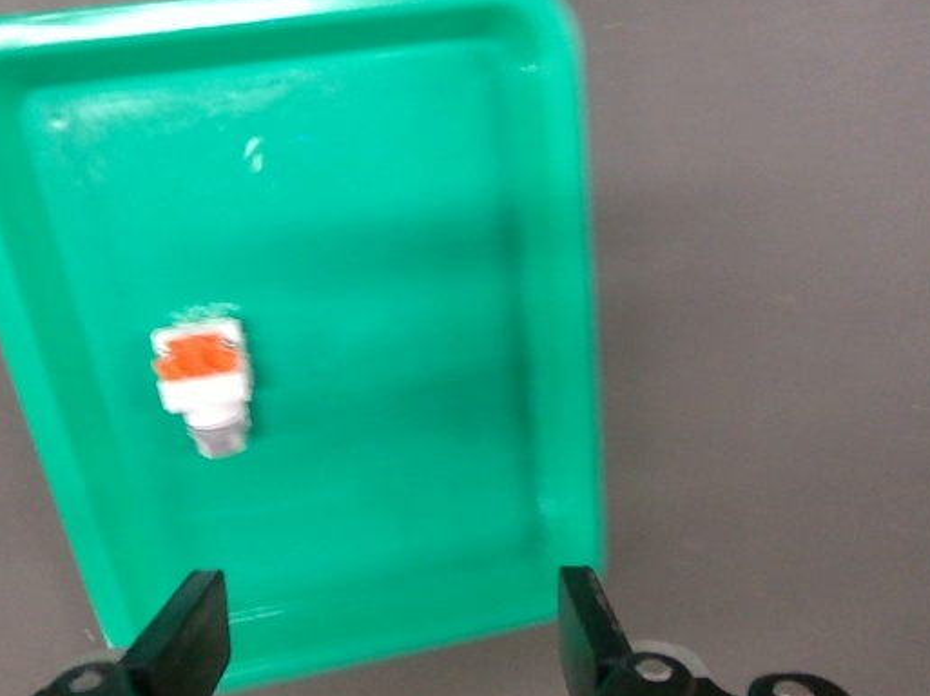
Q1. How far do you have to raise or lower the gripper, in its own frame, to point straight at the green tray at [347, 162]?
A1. 13.9 centimeters up

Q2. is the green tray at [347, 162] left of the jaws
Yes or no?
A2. yes

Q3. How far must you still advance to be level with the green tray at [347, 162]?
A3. about 17.2 centimeters

